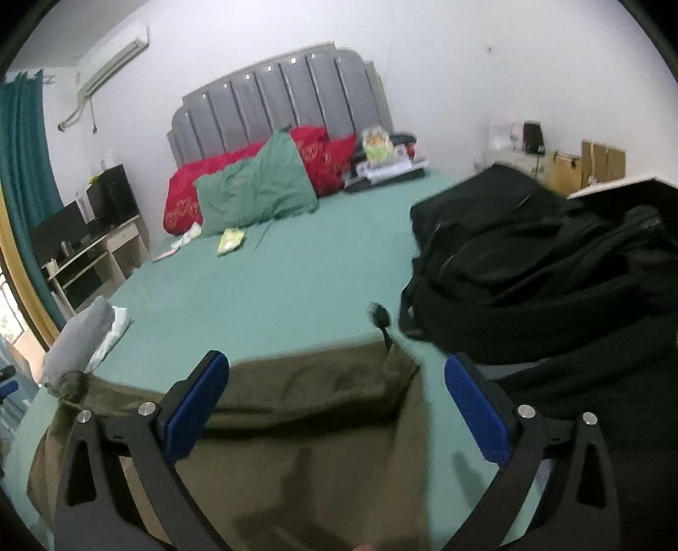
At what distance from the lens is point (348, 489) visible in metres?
0.171

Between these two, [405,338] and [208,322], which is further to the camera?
[208,322]

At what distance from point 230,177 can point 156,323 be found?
0.783 metres

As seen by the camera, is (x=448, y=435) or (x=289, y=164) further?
(x=289, y=164)

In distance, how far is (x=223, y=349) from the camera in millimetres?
395

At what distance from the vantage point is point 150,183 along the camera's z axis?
153.0 cm

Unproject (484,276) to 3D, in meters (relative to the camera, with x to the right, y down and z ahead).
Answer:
(0.149, -0.004, 0.232)

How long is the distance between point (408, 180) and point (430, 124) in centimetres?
90.1

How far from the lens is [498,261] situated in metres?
0.225

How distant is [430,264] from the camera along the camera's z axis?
0.319 metres

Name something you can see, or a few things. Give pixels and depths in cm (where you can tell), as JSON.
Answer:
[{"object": "green bed sheet", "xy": [263, 293], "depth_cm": 51.6}, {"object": "dark drawstring toggle", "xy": [379, 317]}, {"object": "desk", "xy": [94, 254]}, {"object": "grey headboard", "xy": [287, 94], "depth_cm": 129.2}, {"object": "olive-green garment", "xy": [305, 423], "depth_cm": 23.4}]

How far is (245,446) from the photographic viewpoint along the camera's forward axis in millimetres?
222

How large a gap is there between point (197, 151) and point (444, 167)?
174.9cm

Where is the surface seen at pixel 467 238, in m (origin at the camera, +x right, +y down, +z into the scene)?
(0.171, -0.055, 0.305)

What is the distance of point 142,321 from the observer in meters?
0.552

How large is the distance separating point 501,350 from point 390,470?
0.149 m

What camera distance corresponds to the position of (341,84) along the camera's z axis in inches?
50.11

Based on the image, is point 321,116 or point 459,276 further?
point 321,116
